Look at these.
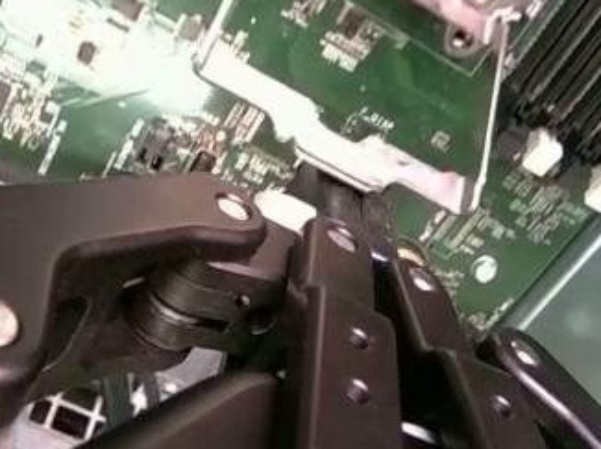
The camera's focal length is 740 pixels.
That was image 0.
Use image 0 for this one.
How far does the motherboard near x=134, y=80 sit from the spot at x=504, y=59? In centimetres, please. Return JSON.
{"value_cm": 9.4}

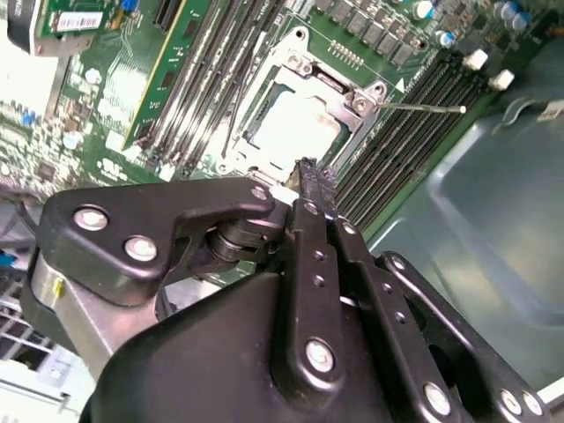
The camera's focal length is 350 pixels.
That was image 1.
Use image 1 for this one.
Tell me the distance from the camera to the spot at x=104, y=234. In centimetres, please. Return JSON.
{"value_cm": 6.9}

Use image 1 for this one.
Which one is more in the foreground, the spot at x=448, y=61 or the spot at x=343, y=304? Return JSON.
{"value": "spot at x=343, y=304"}

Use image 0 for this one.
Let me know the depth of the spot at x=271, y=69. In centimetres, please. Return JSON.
{"value_cm": 18.8}

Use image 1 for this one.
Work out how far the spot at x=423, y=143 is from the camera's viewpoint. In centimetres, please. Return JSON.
{"value_cm": 22.0}

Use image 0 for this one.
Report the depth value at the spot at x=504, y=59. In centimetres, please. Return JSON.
{"value_cm": 18.6}

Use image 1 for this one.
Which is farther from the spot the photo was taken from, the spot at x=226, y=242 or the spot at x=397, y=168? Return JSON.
{"value": "spot at x=397, y=168"}

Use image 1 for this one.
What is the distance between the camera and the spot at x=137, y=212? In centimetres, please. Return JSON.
{"value_cm": 7.9}

